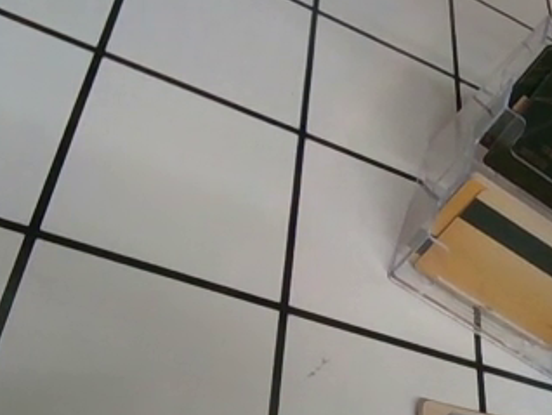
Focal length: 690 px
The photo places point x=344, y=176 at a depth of 33.8cm.
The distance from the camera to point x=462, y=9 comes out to 48.1cm.
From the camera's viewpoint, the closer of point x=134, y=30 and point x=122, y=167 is point x=122, y=167.
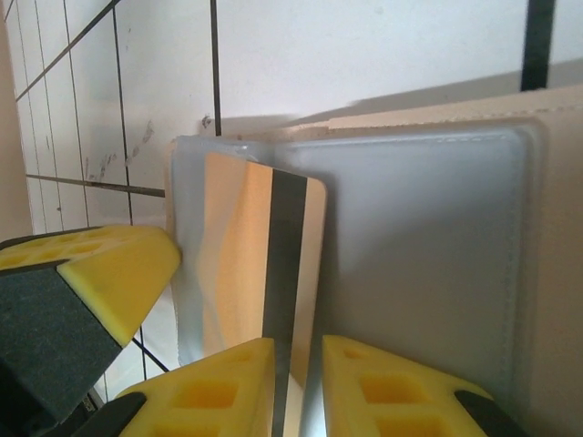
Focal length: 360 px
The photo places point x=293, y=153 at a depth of 9.6cm.
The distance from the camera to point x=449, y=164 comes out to 6.9cm.
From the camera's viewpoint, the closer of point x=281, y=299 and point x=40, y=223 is point x=281, y=299.
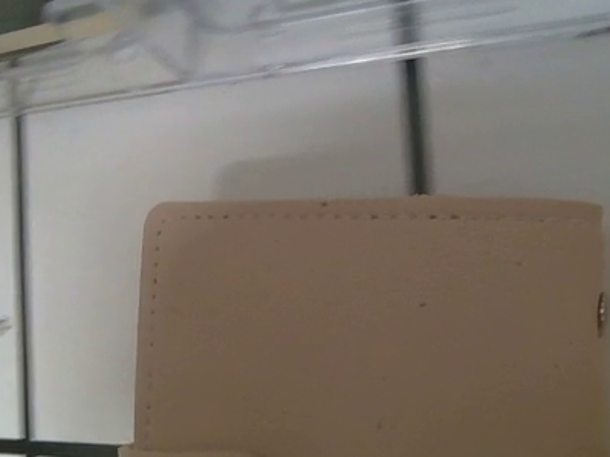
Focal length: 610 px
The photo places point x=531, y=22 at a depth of 10.6cm.
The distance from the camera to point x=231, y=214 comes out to 10.4cm.
